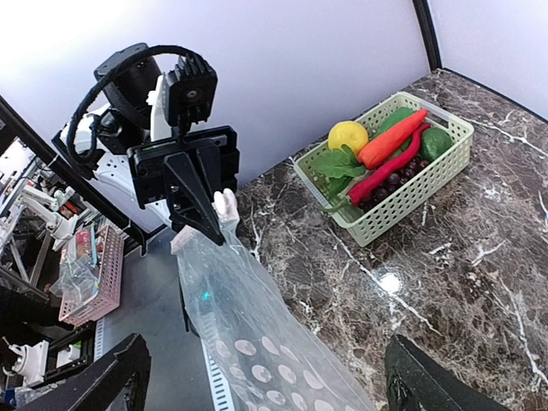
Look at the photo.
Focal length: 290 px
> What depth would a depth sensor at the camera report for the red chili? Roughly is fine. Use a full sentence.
The camera's distance to the red chili comes out to 0.45 m.
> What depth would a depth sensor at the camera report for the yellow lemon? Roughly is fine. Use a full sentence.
The camera's distance to the yellow lemon comes out to 0.49 m.
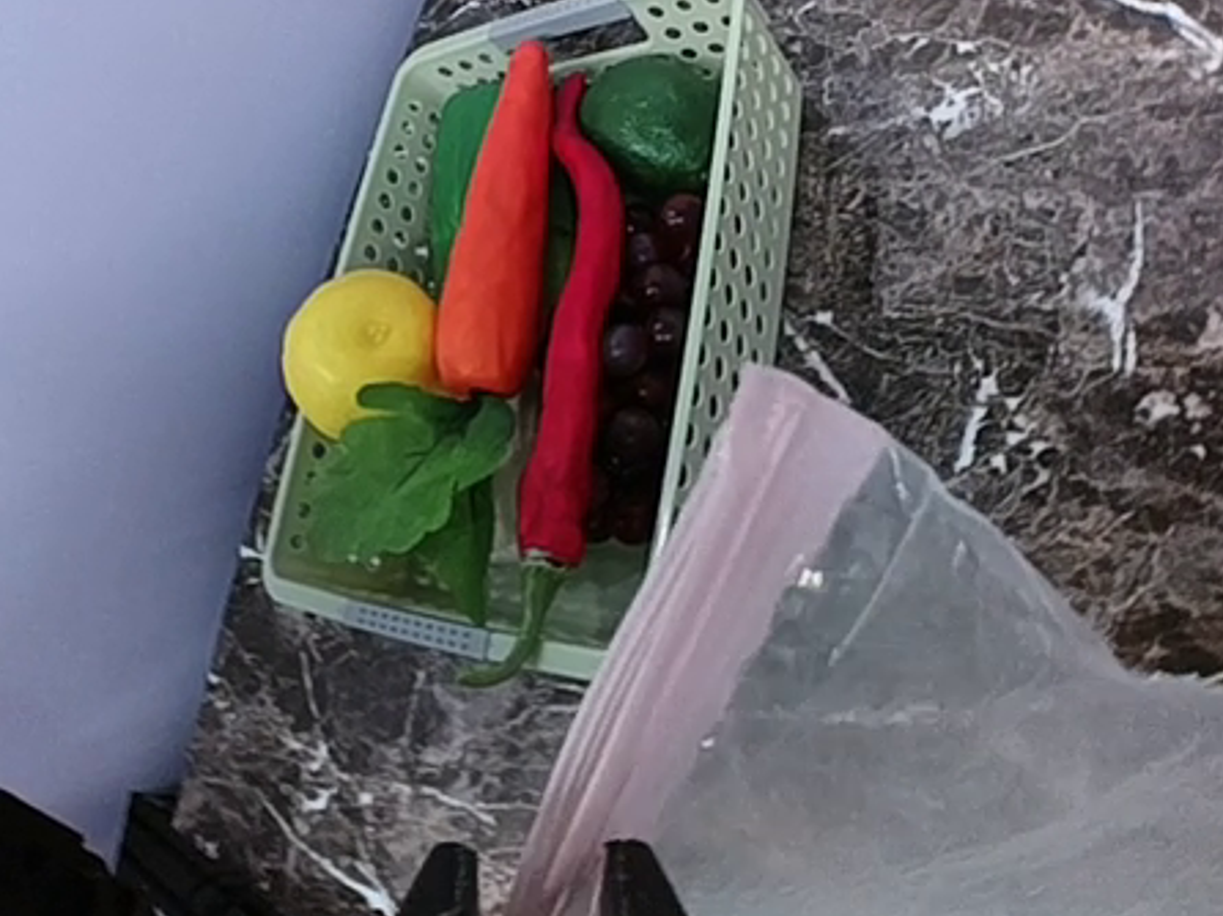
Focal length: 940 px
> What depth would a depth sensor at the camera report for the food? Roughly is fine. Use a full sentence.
The camera's distance to the food comes out to 0.38 m.
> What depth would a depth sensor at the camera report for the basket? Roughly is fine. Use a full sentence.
The camera's distance to the basket comes out to 0.38 m.
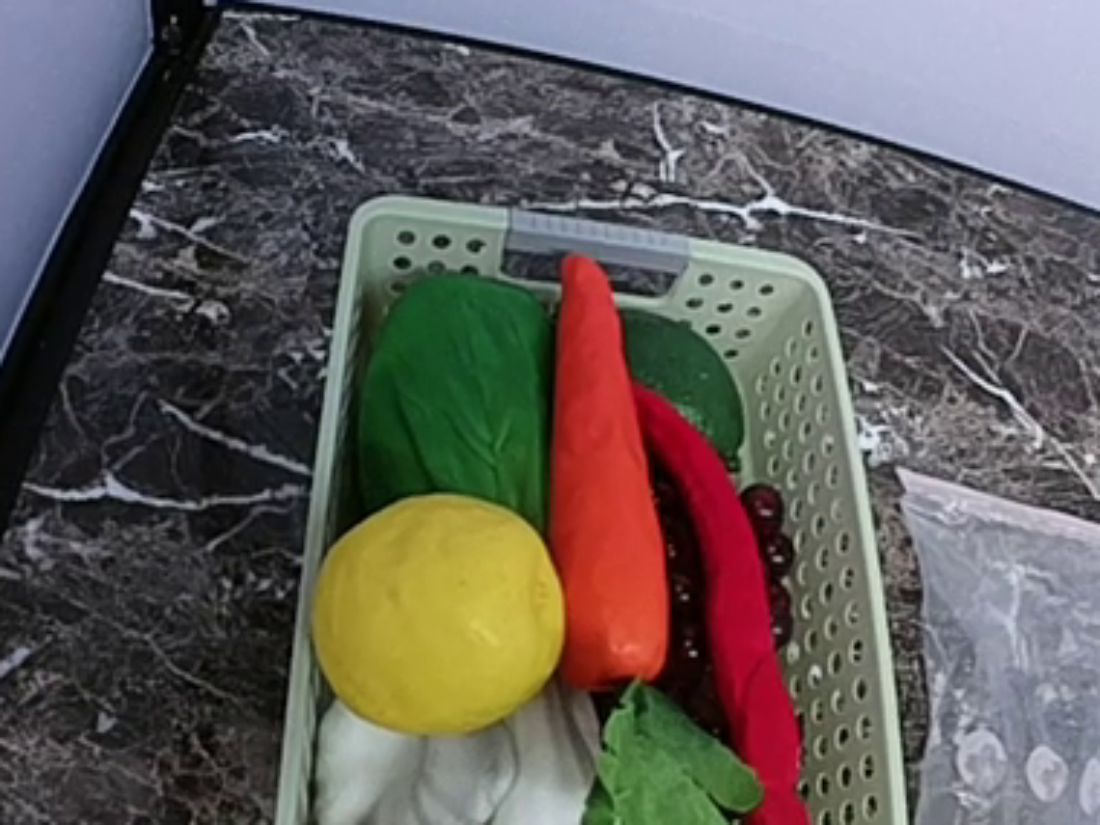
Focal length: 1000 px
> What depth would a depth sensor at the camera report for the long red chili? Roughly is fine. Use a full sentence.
The camera's distance to the long red chili comes out to 0.33 m.
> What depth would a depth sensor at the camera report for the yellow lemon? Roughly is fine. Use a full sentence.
The camera's distance to the yellow lemon comes out to 0.27 m.
